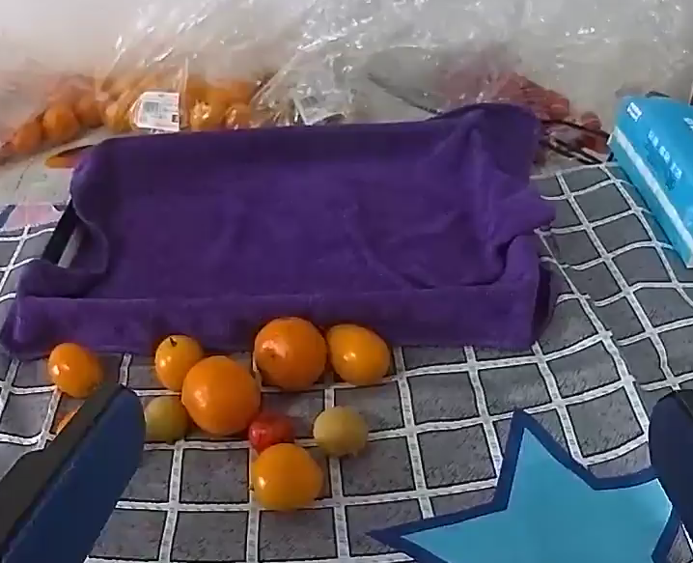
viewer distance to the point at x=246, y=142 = 49.1 cm
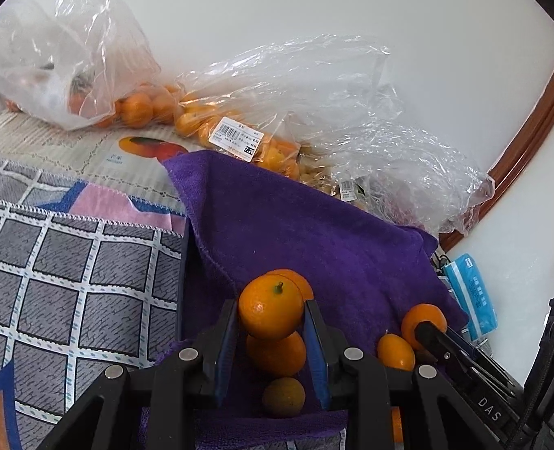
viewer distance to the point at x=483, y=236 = 52.6 cm
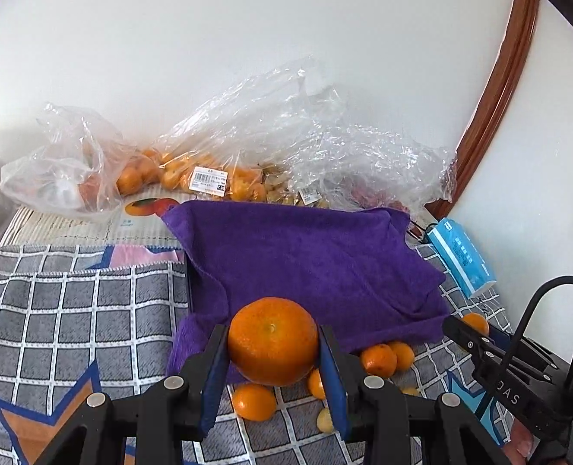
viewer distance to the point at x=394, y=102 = 48.6 cm
